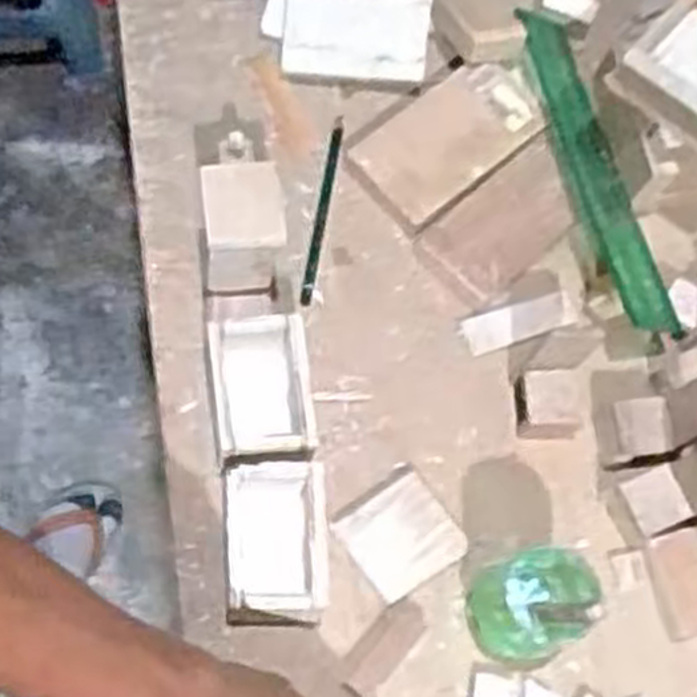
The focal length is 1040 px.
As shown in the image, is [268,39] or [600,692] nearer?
[600,692]

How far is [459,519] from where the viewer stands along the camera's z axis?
66.9 cm

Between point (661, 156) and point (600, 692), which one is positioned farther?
point (661, 156)

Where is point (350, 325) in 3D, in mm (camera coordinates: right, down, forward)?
(0, -14, 709)

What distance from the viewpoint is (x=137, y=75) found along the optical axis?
764 mm

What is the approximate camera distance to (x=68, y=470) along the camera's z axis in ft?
4.76

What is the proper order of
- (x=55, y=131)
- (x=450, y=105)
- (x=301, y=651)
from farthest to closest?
(x=55, y=131) → (x=450, y=105) → (x=301, y=651)

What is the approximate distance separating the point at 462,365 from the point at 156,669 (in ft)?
1.09

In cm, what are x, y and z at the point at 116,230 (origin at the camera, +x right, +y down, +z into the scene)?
(-35.6, -17.7, 158.8)

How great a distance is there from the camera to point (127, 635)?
0.44 meters

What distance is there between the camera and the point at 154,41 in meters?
0.77

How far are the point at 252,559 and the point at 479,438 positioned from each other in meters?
0.18

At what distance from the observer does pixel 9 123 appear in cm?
165.6

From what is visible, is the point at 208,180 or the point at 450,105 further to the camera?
the point at 450,105

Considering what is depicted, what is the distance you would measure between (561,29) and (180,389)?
38.2 centimetres

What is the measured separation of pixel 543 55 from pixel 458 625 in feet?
1.32

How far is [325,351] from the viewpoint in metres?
0.70

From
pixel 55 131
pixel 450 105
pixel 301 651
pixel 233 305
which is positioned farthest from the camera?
pixel 55 131

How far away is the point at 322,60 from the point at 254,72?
48mm

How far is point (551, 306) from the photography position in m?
0.72

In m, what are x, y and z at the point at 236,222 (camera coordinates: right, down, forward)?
(-0.069, -0.074, 0.632)

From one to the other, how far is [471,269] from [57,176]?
1.07 m

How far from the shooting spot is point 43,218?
159.5 centimetres
